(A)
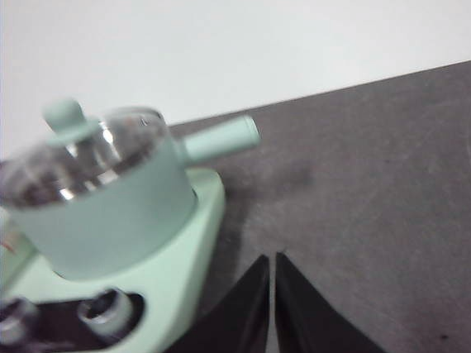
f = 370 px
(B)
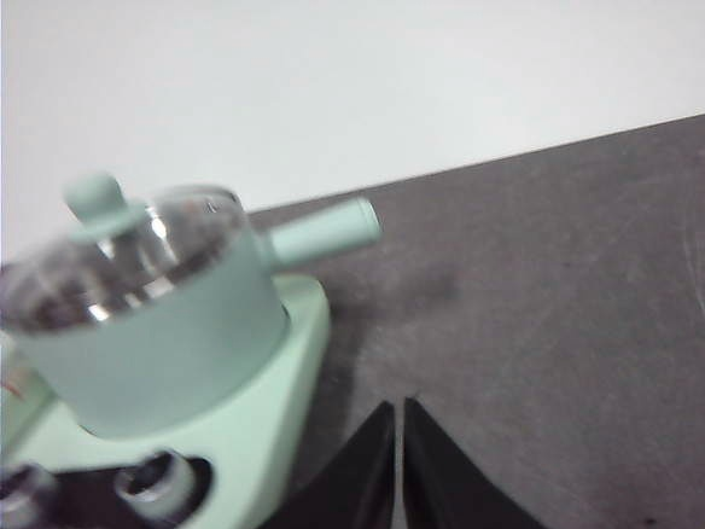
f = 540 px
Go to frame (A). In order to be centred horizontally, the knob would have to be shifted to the right.
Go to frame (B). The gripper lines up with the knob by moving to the left.
